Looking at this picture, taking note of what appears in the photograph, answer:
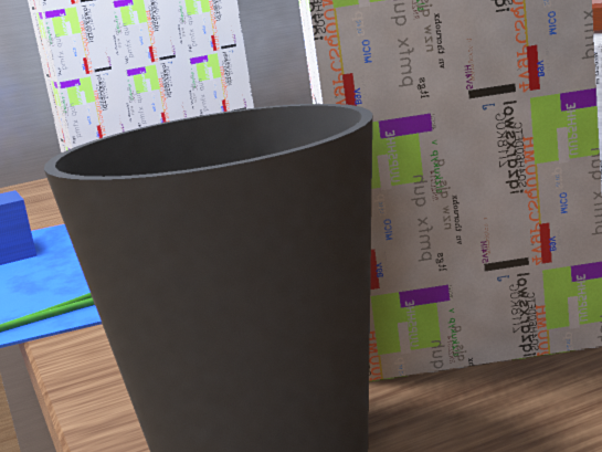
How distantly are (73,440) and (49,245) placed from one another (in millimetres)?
273

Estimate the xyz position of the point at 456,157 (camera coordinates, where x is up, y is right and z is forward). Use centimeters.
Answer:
(2.3, 5.2, 29.9)

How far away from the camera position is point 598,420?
10.77 inches

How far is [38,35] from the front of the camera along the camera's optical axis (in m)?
0.716

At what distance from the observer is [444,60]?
29.0 cm

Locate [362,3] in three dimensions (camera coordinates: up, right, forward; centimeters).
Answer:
(7.0, 2.0, 28.4)

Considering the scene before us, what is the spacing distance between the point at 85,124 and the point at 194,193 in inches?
20.40

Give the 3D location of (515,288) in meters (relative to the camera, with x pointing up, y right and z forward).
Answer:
(-0.022, 0.075, 0.312)

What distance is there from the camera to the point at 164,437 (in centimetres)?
24.6

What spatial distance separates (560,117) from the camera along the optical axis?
297 mm

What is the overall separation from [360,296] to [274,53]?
0.754 metres

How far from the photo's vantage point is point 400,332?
31.5 centimetres

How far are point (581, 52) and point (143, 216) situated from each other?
0.526 ft

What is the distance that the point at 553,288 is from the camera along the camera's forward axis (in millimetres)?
313

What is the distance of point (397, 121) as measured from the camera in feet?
0.966

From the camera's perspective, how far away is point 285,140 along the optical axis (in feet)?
0.943
